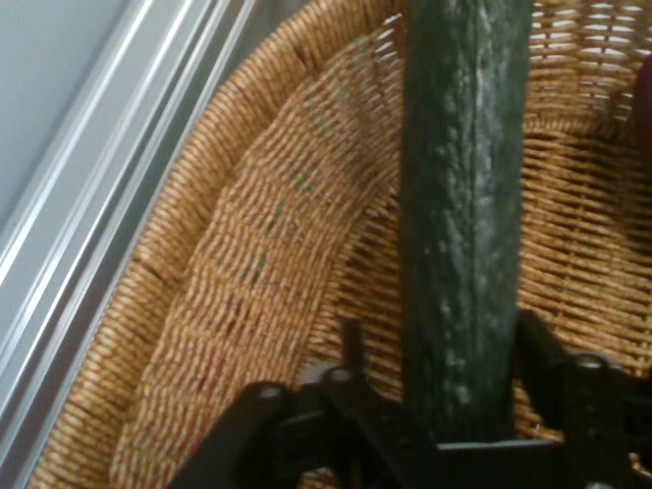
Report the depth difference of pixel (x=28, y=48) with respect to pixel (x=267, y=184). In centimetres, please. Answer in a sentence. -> Pixel (x=28, y=48) is 10.8 cm farther back.
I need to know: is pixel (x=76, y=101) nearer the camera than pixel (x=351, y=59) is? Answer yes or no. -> no
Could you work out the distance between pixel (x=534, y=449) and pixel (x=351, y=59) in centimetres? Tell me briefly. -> Straight line: 16.7 cm.
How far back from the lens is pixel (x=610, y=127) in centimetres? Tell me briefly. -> Estimated at 25.3 cm.
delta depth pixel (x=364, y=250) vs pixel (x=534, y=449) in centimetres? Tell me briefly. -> Estimated 14.6 cm.
